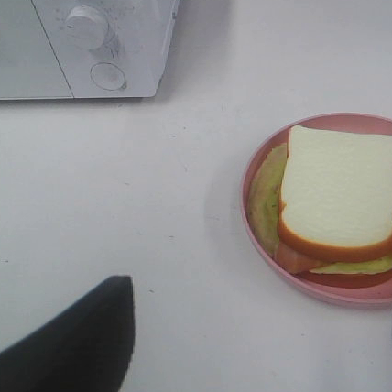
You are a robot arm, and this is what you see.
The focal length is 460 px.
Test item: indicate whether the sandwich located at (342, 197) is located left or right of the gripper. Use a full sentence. Aligning the TCP with the sandwich located at (342, 197) requires a shift to the right.
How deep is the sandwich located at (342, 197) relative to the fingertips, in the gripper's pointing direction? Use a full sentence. In the pointing direction, the distance still to close between the jaws and the sandwich located at (342, 197) is 0.246 m.
